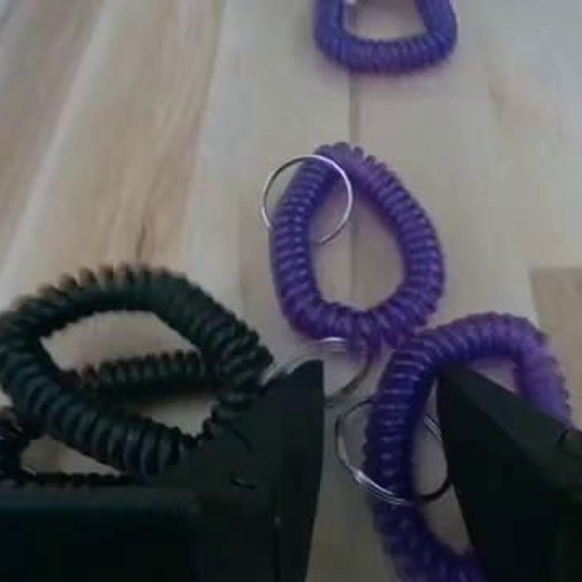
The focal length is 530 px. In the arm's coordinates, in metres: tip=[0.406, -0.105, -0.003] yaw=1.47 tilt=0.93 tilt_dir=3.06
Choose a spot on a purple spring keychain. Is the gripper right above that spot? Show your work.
Purple spring keychain: at (400, 400)
Spot straight below the gripper: (385, 387)
Gap right in the image ≈ 0.002 m
Gap up in the image ≈ -0.004 m
Image right, in the arm's axes = (cos(yaw), sin(yaw)) = (cos(1.47), sin(1.47)) = (0.101, 0.995)
Image up, in the arm's axes = (-sin(yaw), cos(yaw)) = (-0.995, 0.101)
Move = gap right · image right + gap up · image up = 0.002 · (0.101, 0.995) + (-0.004) · (-0.995, 0.101) = (0.004, 0.002) m
New position = tip + move = (0.406, -0.105) + (0.004, 0.002) = (0.410, -0.103) m
Distance to move = √(0.004² + 0.002²) = 0.004 m
Lined up (within 0.02 m)? 0.004 < 0.02, so yes
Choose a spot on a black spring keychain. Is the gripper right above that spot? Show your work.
Black spring keychain: at (115, 372)
Spot straight below the gripper: (385, 387)
Gap right in the image ≈ -0.056 m
Gap up in the image ≈ 0.002 m
Image right, in the arm's axes = (cos(yaw), sin(yaw)) = (cos(1.47), sin(1.47)) = (0.101, 0.995)
Image up, in the arm's axes = (-sin(yaw), cos(yaw)) = (-0.995, 0.101)
Move = gap right · image right + gap up · image up = -0.056 · (0.101, 0.995) + 0.002 · (-0.995, 0.101) = (-0.008, -0.056) m
New position = tip + move = (0.406, -0.105) + (-0.008, -0.056) = (0.398, -0.161) m
Distance to move = √((-0.008)² + (-0.056)²) = 0.057 m
Lined up (within 0.02 m)? 0.057 ≥ 0.02, so no
